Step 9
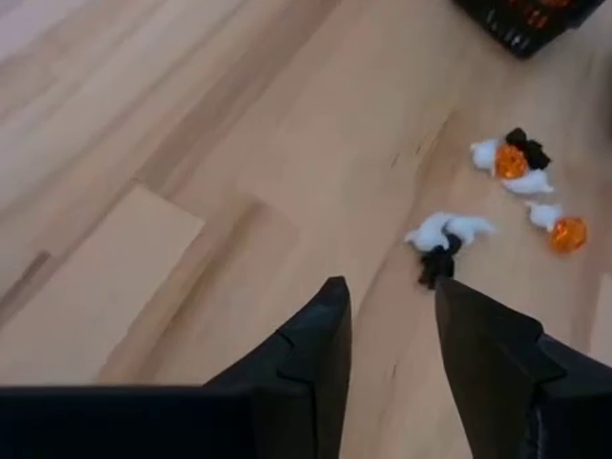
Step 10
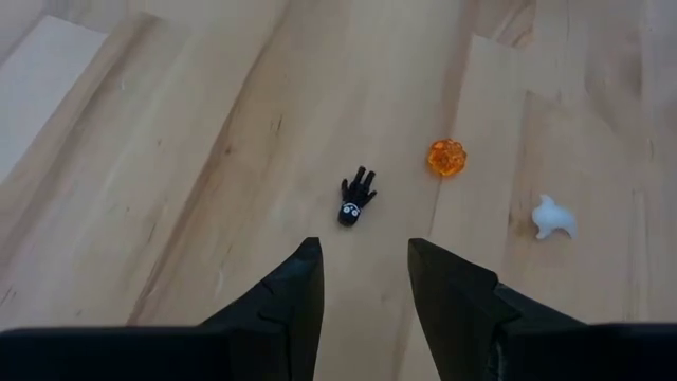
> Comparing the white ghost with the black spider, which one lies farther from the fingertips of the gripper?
white ghost
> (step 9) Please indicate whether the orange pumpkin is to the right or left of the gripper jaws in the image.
right
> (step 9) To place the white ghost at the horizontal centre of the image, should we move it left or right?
left
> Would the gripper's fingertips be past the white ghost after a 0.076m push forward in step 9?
nope
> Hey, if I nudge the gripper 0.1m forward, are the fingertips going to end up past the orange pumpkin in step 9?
nope
